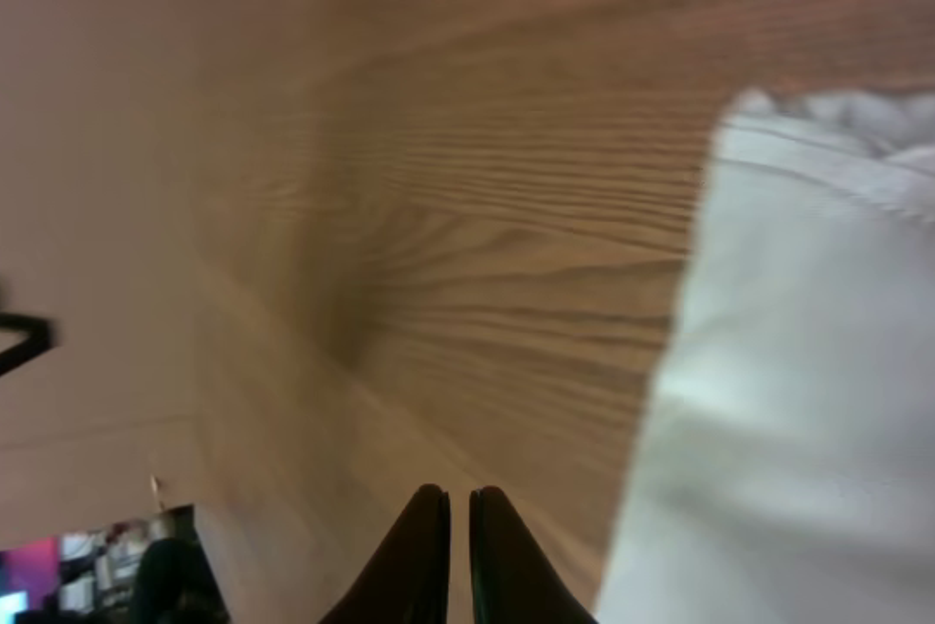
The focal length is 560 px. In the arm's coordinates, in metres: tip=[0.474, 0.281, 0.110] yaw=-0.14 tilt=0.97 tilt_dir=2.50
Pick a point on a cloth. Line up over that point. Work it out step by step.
Cloth: at (818, 512)
Spot straight below the gripper: (760, 425)
Offset right in the image ~ 0.015 m
Offset up in the image ~ -0.021 m
Image right, in the arm's axes = (cos(yaw), sin(yaw)) = (cos(-0.14), sin(-0.14)) = (0.990, -0.140)
Image up, in the arm's axes = (-sin(yaw), cos(yaw)) = (0.140, 0.990)
Move = offset right * image right + offset up * image up = 0.015 * (0.990, -0.140) + (-0.021) * (0.140, 0.990) = (0.012, -0.023) m
New position = tip + move = (0.474, 0.281) + (0.012, -0.023) = (0.486, 0.258) m
Distance to move = sqrt(0.012**2 + (-0.023)**2) = 0.026 m
Already lined up (within 0.02 m)? 0.026 >= 0.02, so no
